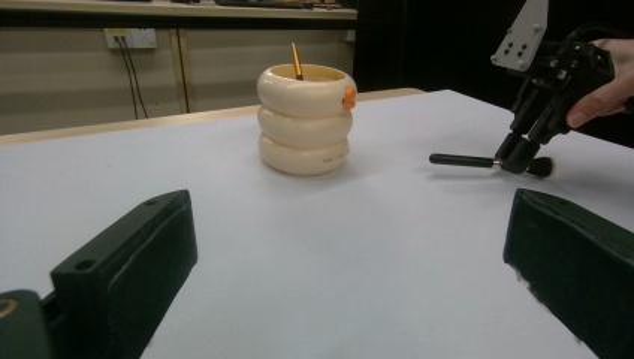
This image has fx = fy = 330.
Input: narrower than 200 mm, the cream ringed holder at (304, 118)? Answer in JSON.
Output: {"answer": true}
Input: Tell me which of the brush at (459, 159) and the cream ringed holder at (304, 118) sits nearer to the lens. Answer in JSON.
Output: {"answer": "cream ringed holder"}
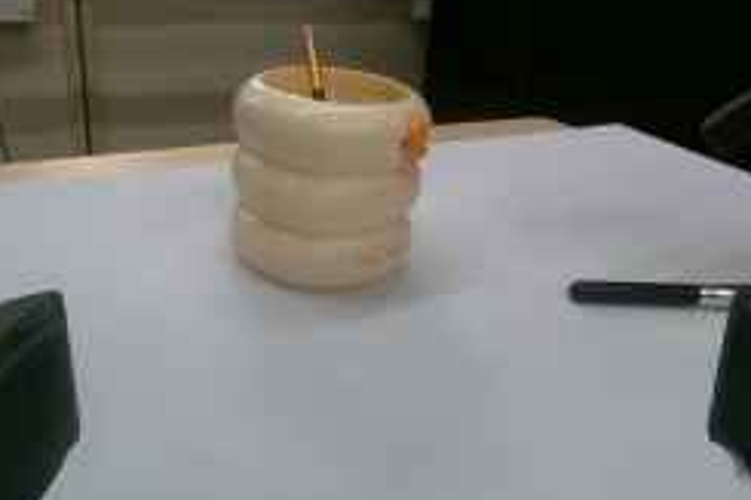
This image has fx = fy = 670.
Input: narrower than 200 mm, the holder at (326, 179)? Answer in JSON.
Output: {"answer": true}
